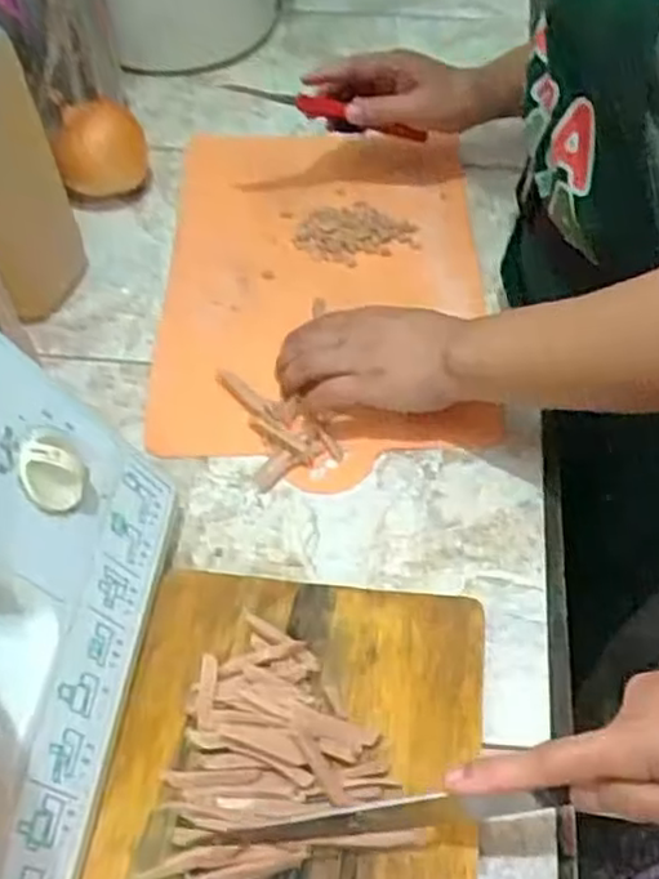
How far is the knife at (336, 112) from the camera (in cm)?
70.5
